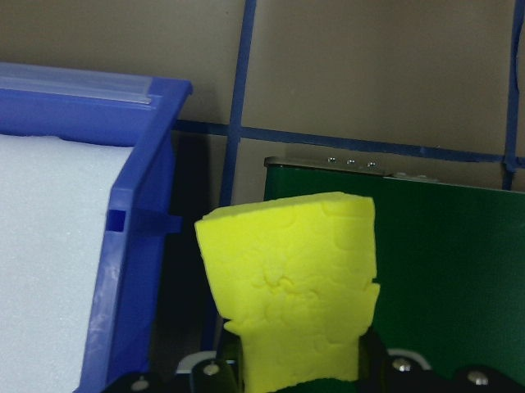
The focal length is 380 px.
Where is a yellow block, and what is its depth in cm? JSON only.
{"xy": [290, 261], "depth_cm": 13.7}
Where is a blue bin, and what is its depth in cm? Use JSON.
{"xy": [99, 108], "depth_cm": 24.9}
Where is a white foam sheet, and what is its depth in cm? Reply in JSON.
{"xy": [57, 182], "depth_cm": 26.9}
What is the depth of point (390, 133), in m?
0.313
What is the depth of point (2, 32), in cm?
31.1
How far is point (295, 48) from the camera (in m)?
0.318
